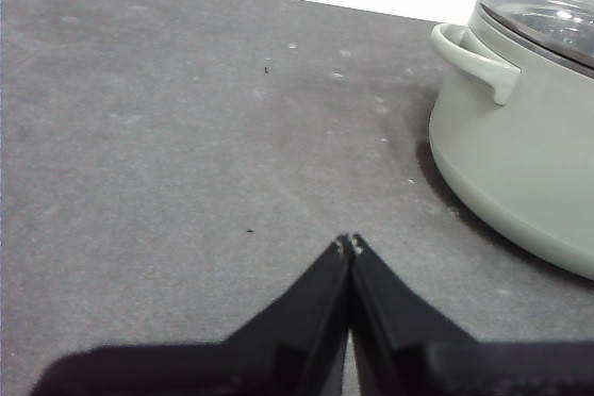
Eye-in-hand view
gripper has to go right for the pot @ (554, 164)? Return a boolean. true
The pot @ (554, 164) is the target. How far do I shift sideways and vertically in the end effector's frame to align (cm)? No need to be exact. right 12 centimetres; down 3 centimetres
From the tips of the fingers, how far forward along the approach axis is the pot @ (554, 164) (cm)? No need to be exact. 15 centimetres
